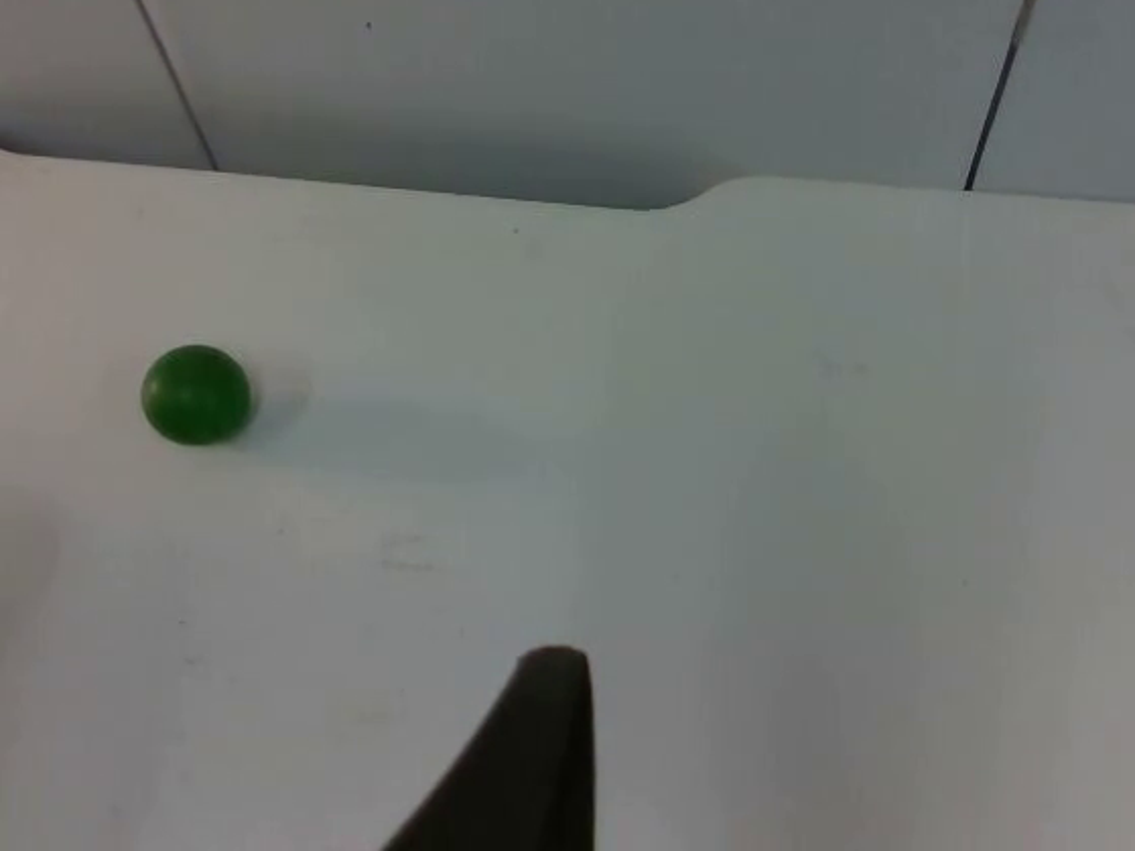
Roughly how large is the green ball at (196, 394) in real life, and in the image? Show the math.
Physical size ≈ 4.2 cm
Edge pixels: (196, 346), (196, 443)
Size in the image = 443 - 346 = 97 px
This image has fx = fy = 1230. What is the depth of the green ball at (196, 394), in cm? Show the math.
Depth = focal length * physical size / size in the image = 1230 * 4.2 / 97 = 53.3 cm
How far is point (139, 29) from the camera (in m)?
0.598
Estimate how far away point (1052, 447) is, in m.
0.544
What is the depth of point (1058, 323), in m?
0.581
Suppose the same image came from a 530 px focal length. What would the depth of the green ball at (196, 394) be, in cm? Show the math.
Depth = focal length * physical size / size in the image = 530 * 4.2 / 97 = 22.9 cm
